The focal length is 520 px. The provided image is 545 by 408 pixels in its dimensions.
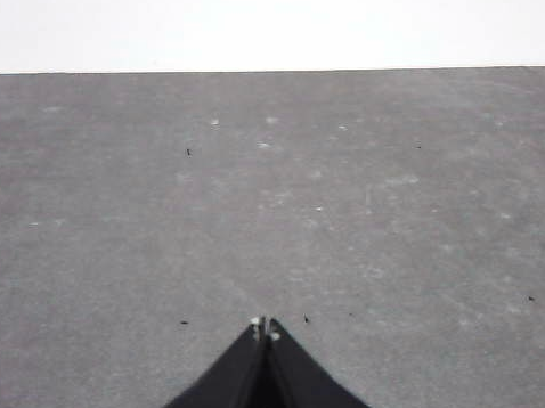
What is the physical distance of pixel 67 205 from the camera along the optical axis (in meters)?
0.42

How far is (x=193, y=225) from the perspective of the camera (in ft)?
1.31

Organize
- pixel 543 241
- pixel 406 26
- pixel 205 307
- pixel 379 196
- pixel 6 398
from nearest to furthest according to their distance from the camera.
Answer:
pixel 6 398
pixel 205 307
pixel 543 241
pixel 379 196
pixel 406 26

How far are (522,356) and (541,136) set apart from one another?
14.16 inches

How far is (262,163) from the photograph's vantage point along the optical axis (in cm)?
49.9

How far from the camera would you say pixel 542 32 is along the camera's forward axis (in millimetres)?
786

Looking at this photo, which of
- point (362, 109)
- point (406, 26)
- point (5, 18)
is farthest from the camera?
point (406, 26)

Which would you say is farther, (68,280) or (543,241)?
(543,241)

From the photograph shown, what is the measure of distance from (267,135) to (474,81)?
1.164 ft

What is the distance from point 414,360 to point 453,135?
1.149 feet

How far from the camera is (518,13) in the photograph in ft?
2.52

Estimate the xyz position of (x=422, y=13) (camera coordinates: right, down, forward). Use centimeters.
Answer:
(21.0, -26.8, 75.0)

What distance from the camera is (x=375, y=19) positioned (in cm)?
74.6

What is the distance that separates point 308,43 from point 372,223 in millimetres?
421

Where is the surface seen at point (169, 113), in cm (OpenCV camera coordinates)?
(-11.9, -10.5, 60.5)

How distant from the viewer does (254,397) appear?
0.11 metres

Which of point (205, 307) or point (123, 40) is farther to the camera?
point (123, 40)

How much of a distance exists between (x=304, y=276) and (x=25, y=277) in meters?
0.18

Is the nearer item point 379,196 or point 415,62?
point 379,196

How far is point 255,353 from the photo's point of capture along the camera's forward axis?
10.9 cm

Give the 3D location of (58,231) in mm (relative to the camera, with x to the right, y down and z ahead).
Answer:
(-159, 21, 384)

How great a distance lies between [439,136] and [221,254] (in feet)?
1.03

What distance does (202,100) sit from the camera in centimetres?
64.8
